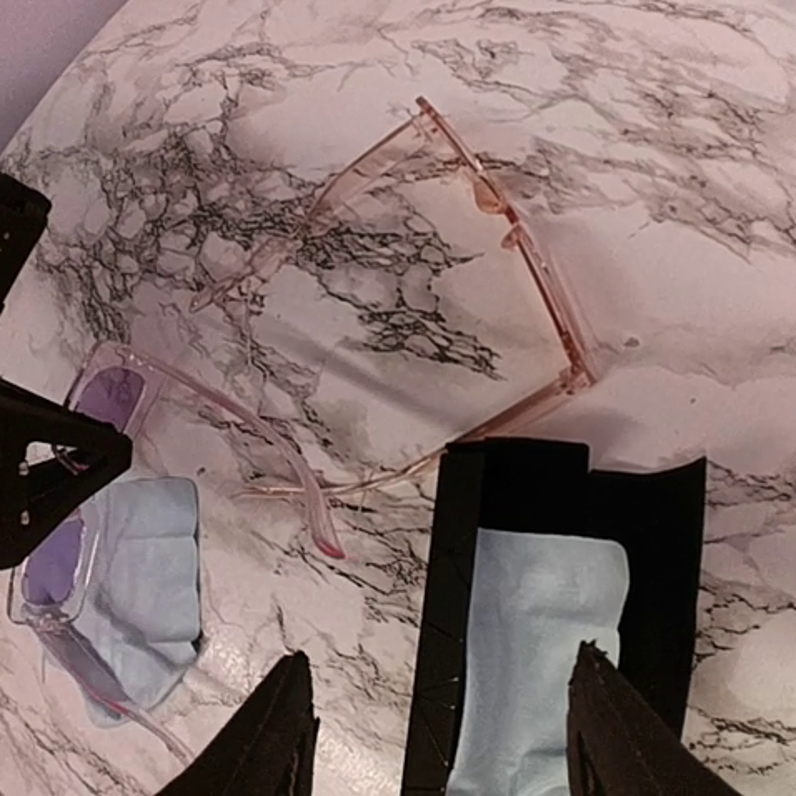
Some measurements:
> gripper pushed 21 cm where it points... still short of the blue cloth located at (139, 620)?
No
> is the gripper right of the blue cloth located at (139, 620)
Yes
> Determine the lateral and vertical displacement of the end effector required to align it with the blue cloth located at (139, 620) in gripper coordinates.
14.4 cm to the left, 11.7 cm down
